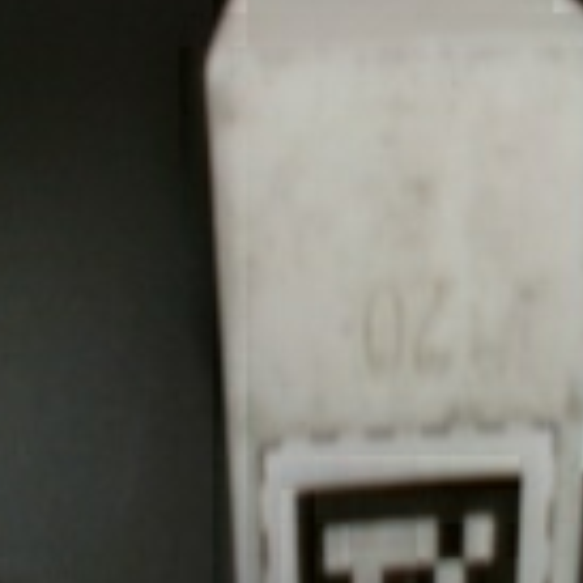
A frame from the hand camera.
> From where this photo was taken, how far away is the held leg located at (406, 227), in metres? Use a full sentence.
Measured from the camera, the held leg located at (406, 227) is 0.054 metres away.
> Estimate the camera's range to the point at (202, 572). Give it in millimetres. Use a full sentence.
The point at (202, 572) has a depth from the camera of 99 millimetres.
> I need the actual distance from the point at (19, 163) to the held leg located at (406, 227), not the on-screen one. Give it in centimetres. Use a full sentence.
Measured point to point, the point at (19, 163) and the held leg located at (406, 227) are 4.7 centimetres apart.
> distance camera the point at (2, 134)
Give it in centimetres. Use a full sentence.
The estimated depth of the point at (2, 134) from the camera is 7.8 centimetres.
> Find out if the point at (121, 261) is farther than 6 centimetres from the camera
Yes
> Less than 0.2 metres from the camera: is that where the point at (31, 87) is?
Yes
